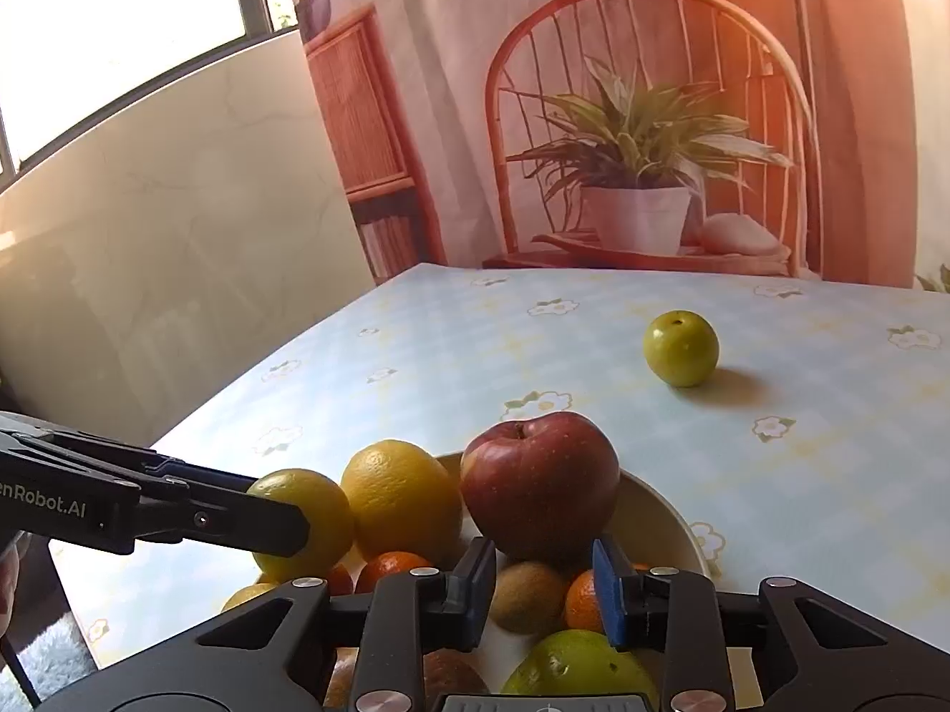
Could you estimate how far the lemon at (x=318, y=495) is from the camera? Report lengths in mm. Depth: 187 mm.
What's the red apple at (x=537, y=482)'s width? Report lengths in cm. I'd say 6.0 cm.
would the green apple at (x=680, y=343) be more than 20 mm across Yes
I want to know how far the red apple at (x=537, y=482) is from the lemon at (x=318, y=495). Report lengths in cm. Around 8.3 cm.
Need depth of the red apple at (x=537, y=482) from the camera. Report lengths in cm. Maybe 19.3 cm.
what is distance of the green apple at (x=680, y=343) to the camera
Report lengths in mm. About 308 mm from the camera.
